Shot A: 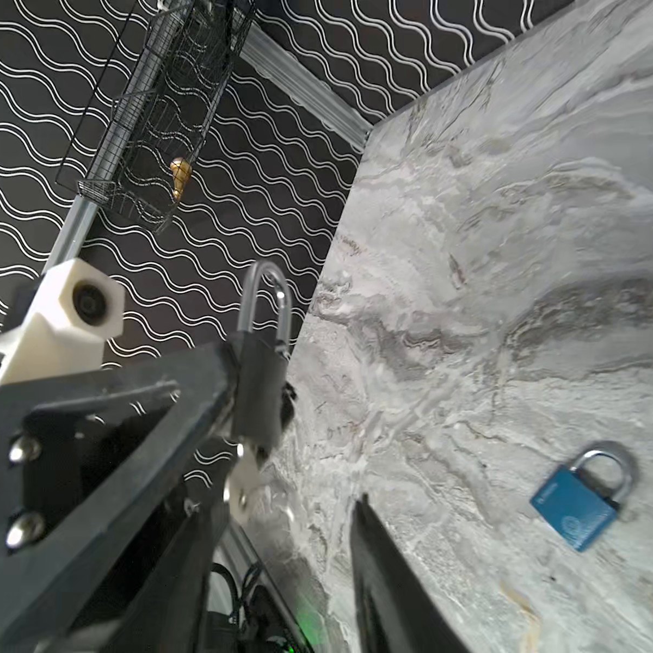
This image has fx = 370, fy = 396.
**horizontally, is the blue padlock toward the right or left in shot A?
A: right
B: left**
A

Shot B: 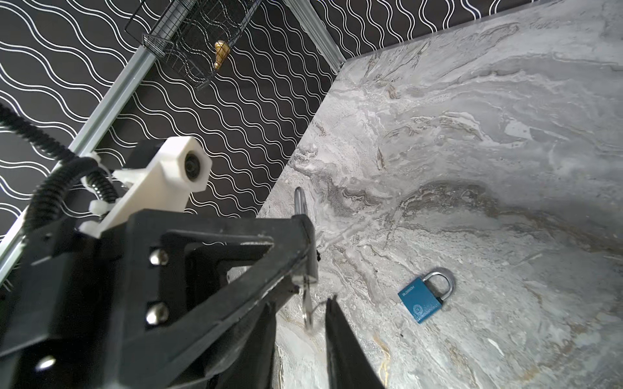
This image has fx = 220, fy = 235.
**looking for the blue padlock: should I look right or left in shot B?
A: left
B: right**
B

